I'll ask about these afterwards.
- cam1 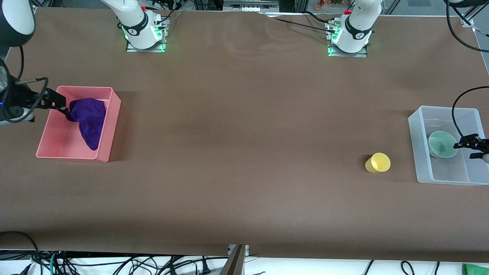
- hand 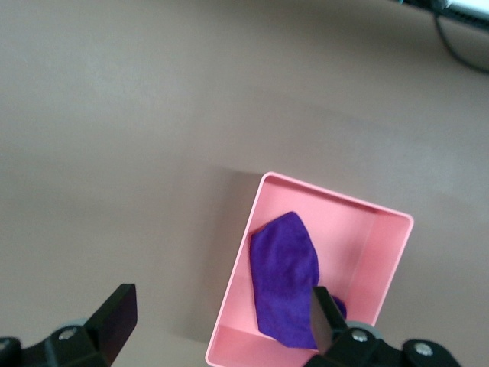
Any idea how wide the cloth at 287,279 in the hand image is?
About 12 centimeters.
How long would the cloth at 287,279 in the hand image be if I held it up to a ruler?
About 25 centimeters.
